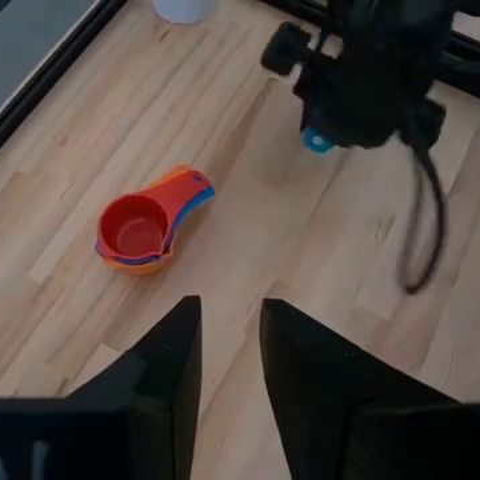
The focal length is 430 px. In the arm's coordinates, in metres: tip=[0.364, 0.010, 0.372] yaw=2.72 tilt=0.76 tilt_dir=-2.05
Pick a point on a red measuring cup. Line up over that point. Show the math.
Red measuring cup: pixel (142, 219)
Where the gripper would land: (189, 404)
Gap right in the image ≈ -0.054 m
Gap up in the image ≈ 0.195 m
Image right, in the arm's axes = (cos(yaw), sin(yaw)) = (cos(2.72), sin(2.72)) = (-0.912, 0.409)
Image up, in the arm's axes = (-sin(yaw), cos(yaw)) = (-0.409, -0.912)
Move = gap right * image right + gap up * image up = -0.054 * (-0.912, 0.409) + 0.195 * (-0.409, -0.912) = (-0.031, -0.200) m
Goal = tip + move = (0.364, 0.010) + (-0.031, -0.200) = (0.333, -0.190) m
Distance to move = sqrt((-0.031)^2 + (-0.200)^2) = 0.202 m
Lined up to begin with (within 0.02 m)? 0.202 >= 0.02, so no
